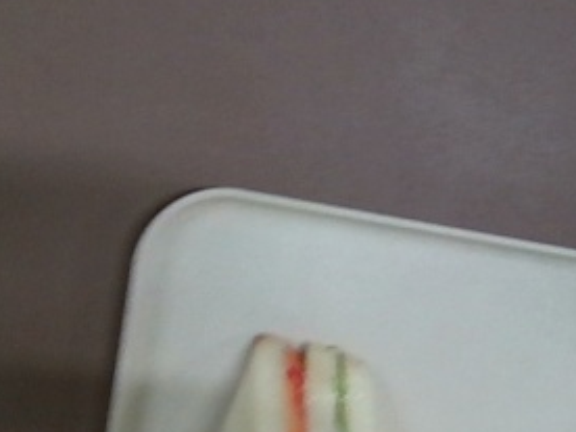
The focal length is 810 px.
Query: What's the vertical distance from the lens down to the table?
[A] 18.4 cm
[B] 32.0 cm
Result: B
